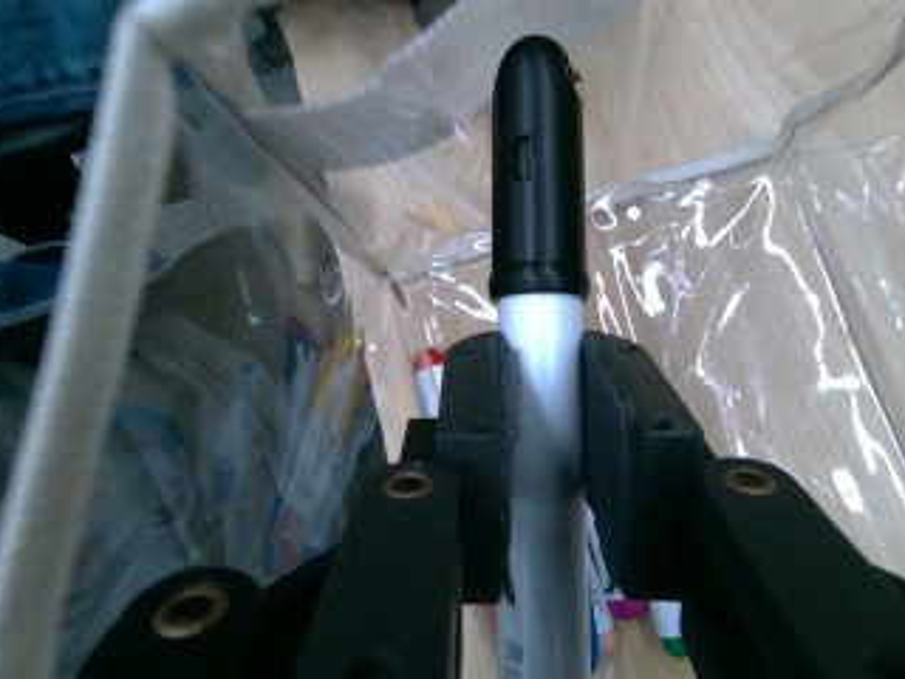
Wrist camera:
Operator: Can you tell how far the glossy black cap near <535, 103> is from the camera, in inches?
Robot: 4.4 inches
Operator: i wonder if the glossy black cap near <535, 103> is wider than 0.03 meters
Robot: no
